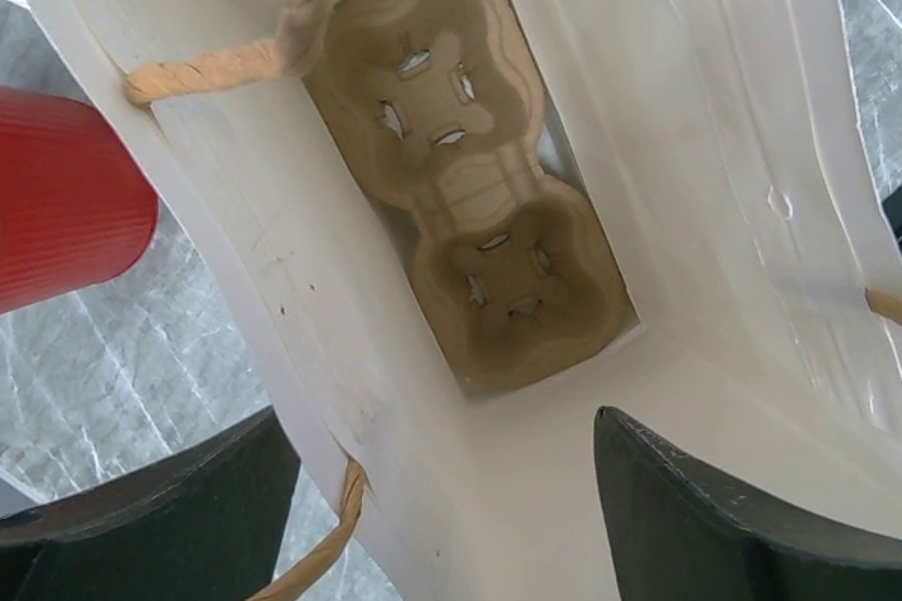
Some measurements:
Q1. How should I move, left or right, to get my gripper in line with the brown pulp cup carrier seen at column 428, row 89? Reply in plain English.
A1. Looks like left.

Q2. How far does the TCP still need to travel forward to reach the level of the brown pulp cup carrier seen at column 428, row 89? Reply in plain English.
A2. Close to 220 millimeters.

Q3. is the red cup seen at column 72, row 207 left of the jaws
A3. yes

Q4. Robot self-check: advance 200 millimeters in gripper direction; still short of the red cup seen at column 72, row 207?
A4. no

